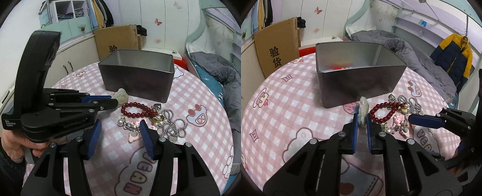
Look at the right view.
Can the hand, opened 1.2 in, get around the pale carving seen at (363, 112)?
Yes
